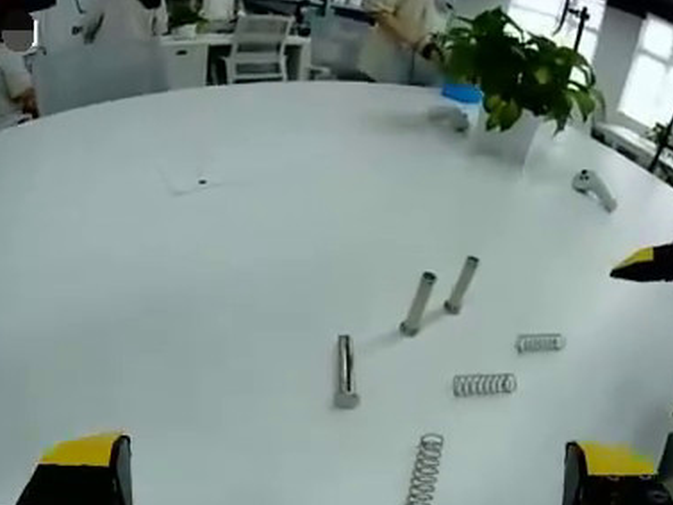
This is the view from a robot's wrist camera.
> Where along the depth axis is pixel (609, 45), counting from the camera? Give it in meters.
Roughly 3.585 meters.
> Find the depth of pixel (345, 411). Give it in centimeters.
24.1 centimeters.
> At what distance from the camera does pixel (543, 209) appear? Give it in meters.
That's 0.588 meters.
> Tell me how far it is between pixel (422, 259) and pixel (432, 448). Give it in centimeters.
They're about 22.1 centimeters apart.
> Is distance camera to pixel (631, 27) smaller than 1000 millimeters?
No
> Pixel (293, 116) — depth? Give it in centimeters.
Close to 79.2 centimeters.
